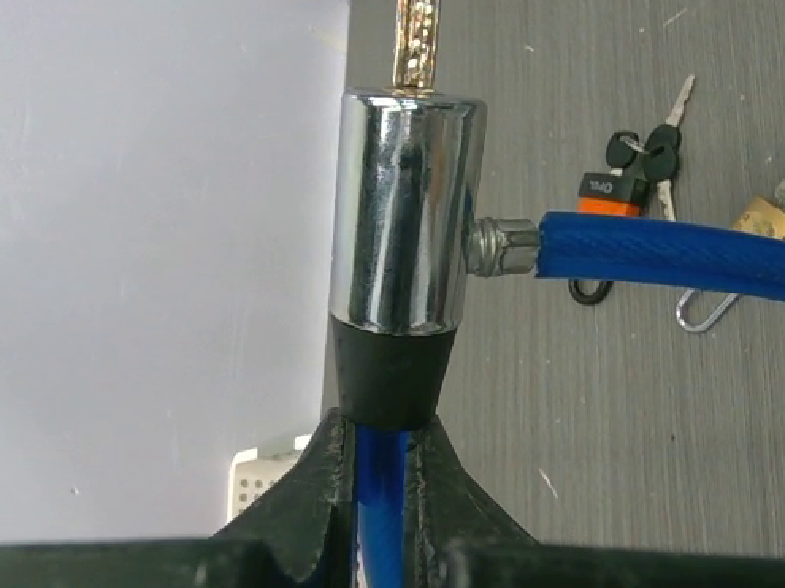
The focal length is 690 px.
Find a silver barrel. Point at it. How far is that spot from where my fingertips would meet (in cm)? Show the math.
Where the fingertips would meet: pixel (373, 430), depth ≈ 14.9 cm
Silver barrel: pixel (411, 133), depth ≈ 10.6 cm
Forward = object depth − fingertip depth = 10.6 − 14.9 = -4.3 cm
Right of the fingertips ≈ 0.7 cm
Down from the fingertips ≈ -5.1 cm
Distance = √(forward² + right² + down²) = √((-4.3)² + 0.7² + (-5.1)²) = 6.7 cm
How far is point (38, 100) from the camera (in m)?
0.66
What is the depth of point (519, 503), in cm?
47.9
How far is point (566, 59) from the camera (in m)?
0.51
